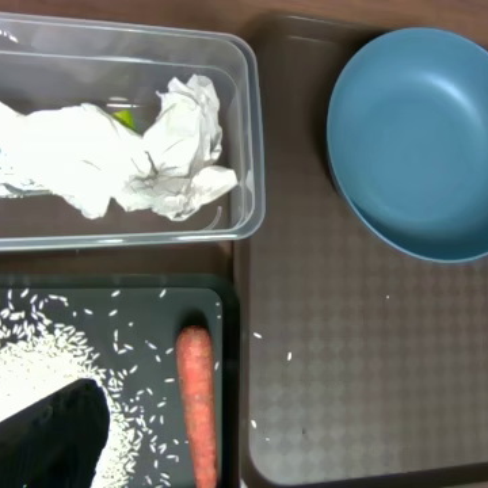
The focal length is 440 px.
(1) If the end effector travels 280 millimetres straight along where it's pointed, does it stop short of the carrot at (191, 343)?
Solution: no
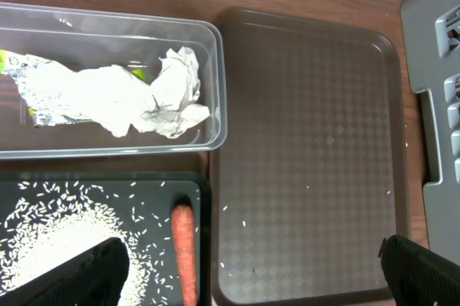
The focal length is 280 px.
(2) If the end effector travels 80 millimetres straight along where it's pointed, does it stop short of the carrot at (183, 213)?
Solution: yes
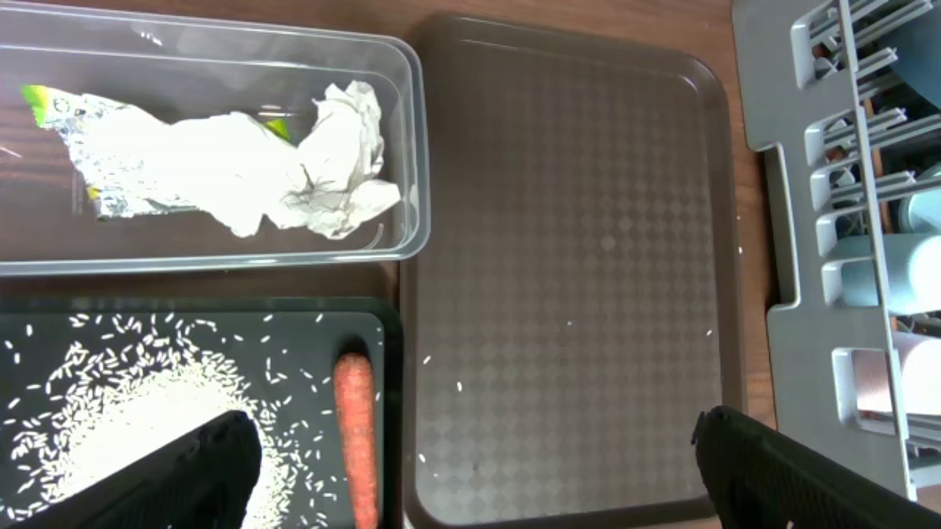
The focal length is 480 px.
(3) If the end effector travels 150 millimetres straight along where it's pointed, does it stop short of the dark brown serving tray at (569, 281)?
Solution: yes
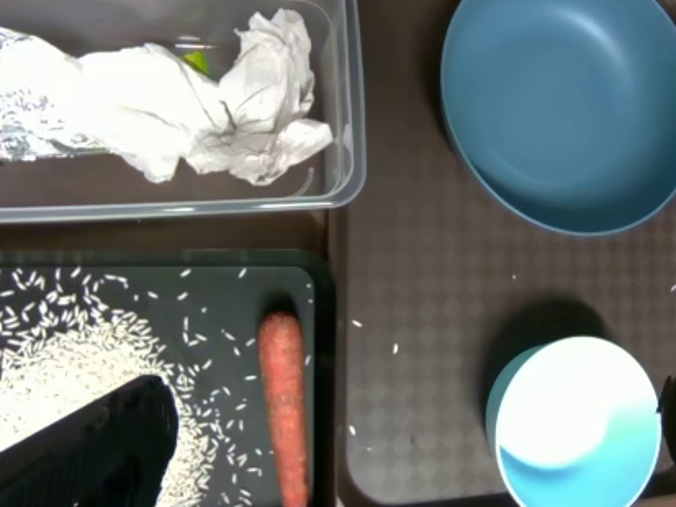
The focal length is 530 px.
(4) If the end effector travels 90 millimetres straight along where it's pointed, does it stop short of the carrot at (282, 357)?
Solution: yes
